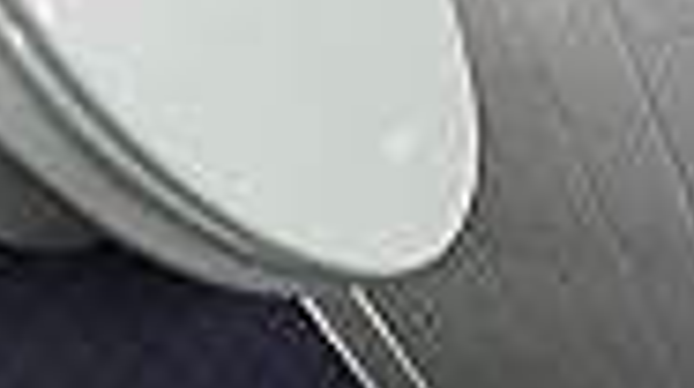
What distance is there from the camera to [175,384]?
0.876 meters

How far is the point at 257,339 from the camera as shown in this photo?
1.001 m

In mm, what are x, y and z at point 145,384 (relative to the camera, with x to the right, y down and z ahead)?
(-263, 248, 841)

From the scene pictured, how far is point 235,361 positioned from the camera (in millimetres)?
960

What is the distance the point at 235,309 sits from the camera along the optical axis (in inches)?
38.30

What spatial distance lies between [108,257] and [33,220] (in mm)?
139

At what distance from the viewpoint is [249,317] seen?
0.998 metres

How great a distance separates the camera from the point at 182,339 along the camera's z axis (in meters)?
0.897

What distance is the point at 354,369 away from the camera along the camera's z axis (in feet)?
3.795

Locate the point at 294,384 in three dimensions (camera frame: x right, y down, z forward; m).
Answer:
(-0.083, 0.302, 1.043)

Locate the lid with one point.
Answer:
(220, 48)

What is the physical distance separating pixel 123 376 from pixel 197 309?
148mm

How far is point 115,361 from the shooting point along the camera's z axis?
32.08 inches
